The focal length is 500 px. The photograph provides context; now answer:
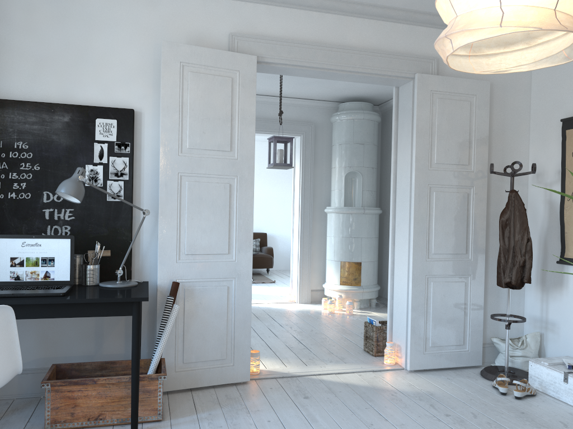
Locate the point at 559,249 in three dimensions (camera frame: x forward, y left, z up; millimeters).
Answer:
(3922, -2156, -204)

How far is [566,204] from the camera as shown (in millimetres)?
3818

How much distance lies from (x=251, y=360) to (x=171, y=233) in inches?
45.9

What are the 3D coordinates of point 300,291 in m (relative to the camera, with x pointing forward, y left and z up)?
(6.86, -0.20, -0.94)

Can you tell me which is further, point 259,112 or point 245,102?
point 259,112

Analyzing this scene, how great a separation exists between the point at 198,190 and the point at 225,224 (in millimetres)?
299

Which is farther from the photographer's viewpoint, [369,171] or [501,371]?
[369,171]

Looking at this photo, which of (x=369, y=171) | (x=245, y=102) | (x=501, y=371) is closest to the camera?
(x=245, y=102)

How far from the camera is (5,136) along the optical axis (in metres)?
3.12

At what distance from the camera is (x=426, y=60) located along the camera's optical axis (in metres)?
3.93

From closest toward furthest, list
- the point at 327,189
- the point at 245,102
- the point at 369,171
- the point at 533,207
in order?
the point at 245,102
the point at 533,207
the point at 369,171
the point at 327,189

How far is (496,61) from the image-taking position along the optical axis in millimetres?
1280

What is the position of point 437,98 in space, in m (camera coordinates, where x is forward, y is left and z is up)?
(3.91, -1.19, 0.99)

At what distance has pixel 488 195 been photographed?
415 centimetres

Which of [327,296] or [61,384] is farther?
[327,296]

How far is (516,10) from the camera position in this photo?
1.00m

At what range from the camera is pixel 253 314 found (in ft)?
19.8

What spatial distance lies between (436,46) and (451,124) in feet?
9.74

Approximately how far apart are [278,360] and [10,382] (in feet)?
6.43

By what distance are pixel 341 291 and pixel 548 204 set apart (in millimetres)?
2998

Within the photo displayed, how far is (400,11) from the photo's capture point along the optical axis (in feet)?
12.5

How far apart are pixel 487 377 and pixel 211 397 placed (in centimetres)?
208

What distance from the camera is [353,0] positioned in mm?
3671
